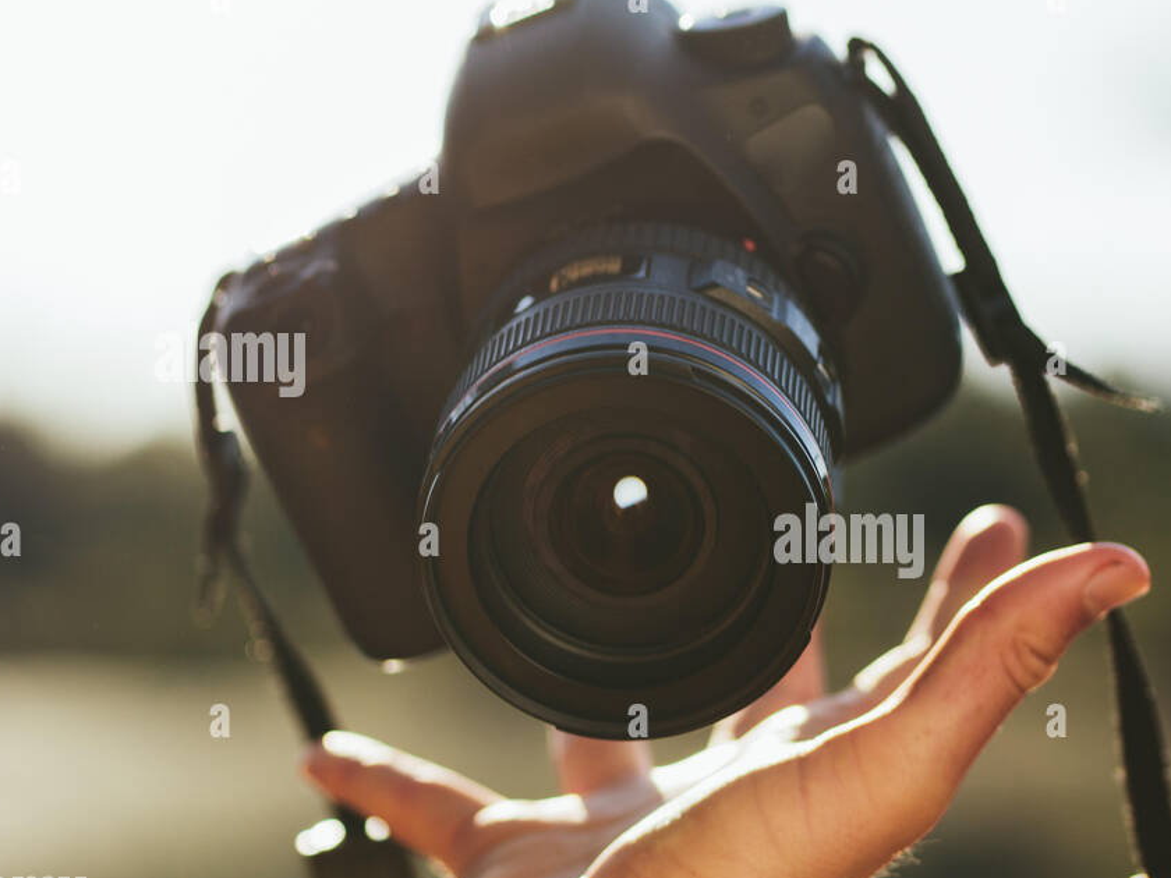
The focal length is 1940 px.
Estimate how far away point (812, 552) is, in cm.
39.3
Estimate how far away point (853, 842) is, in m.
0.38
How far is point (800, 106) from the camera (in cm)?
44.8
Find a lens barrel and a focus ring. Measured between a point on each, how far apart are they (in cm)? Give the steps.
Lens barrel: pixel (633, 484), depth ≈ 41.4 cm
Focus ring: pixel (650, 315), depth ≈ 39.9 cm
Offset in the image plane ≈ 3.4 cm
Depth offset = 41.4 - 39.9 = 1.5 cm
Distance = sqrt(offset in the image plane^2 + depth offset^2) = sqrt(3.4^2 + 1.5^2) = 3.7 cm
